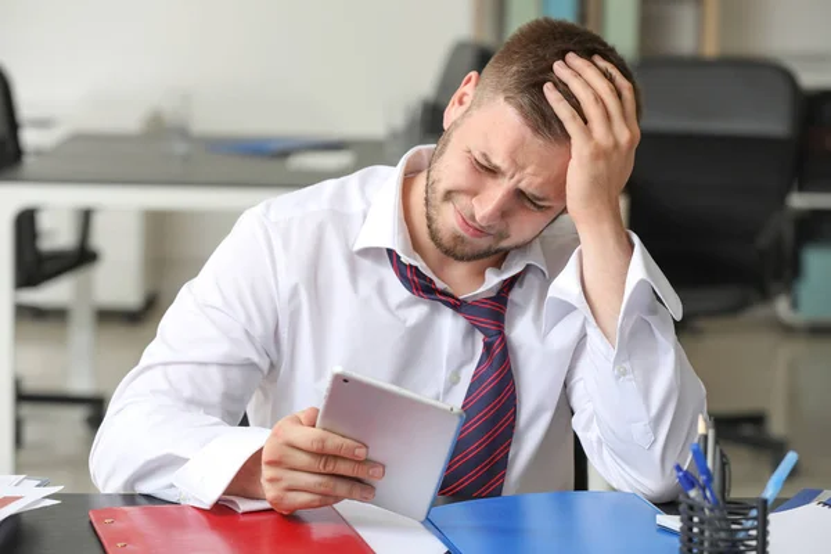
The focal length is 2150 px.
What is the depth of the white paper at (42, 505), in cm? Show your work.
Edges: (20, 510), (60, 501)
Actual span across the line of sight: about 4.2 cm
Span in pixels = sqrt((60 - 20)^2 + (510 - 501)^2) = 41 px
Depth = focal length * actual span / span in pixels = 2150 * 4.2 / 41 = 220.2 cm
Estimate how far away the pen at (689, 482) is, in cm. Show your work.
Edges: (674, 468), (703, 498)
Actual span across the line of sight: about 3.9 cm
Span in pixels = sqrt((703 - 674)^2 + (498 - 468)^2) = 42 px
Depth = focal length * actual span / span in pixels = 2150 * 3.9 / 42 = 199.6 cm
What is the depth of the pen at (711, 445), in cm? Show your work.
Edges: (710, 418), (712, 472)
Actual span across the line of sight: about 5.2 cm
Span in pixels = sqrt((712 - 710)^2 + (472 - 418)^2) = 54 px
Depth = focal length * actual span / span in pixels = 2150 * 5.2 / 54 = 207.0 cm
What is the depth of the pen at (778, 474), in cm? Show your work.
Edges: (795, 451), (766, 499)
Actual span across the line of sight: about 5.5 cm
Span in pixels = sqrt((795 - 766)^2 + (499 - 451)^2) = 56 px
Depth = focal length * actual span / span in pixels = 2150 * 5.5 / 56 = 211.2 cm
